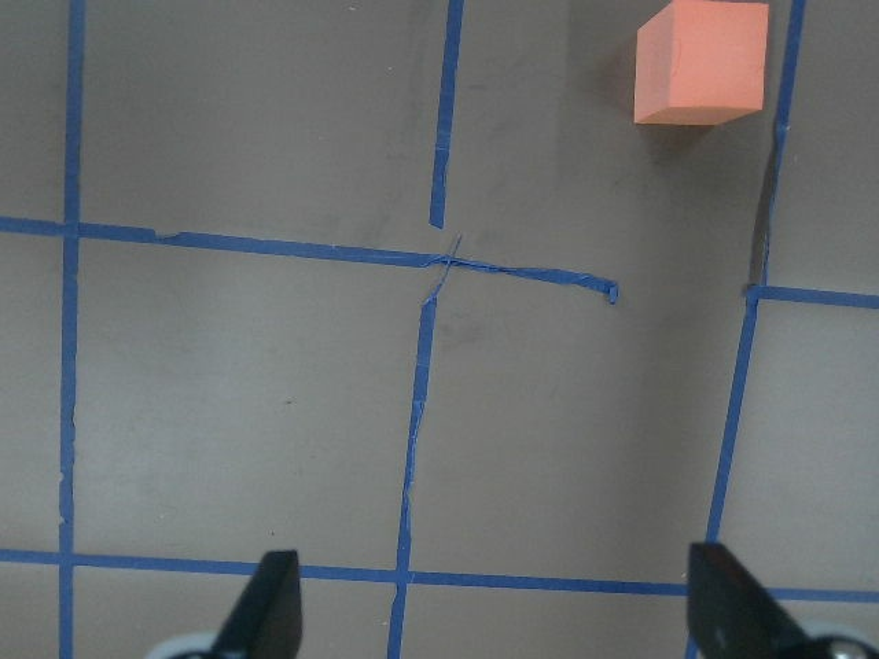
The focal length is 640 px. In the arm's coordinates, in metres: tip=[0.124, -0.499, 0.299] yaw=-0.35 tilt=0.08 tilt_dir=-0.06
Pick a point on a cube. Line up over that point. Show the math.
Cube: at (701, 67)
Going straight down, the gripper lands at: (430, 372)
Offset right in the image ≈ 0.165 m
Offset up in the image ≈ 0.191 m
Image right, in the arm's axes = (cos(yaw), sin(yaw)) = (cos(-0.35), sin(-0.35)) = (0.939, -0.343)
Image up, in the arm's axes = (-sin(yaw), cos(yaw)) = (0.343, 0.939)
Move = offset right × image right + offset up × image up = 0.165 × (0.939, -0.343) + 0.191 × (0.343, 0.939) = (0.220, 0.123) m
Target = tip + move = (0.124, -0.499) + (0.220, 0.123) = (0.344, -0.376) m
Distance to move = √(0.220² + 0.123²) = 0.252 m
Lined up already (within 0.02 m)? 0.252 ≥ 0.02, so no
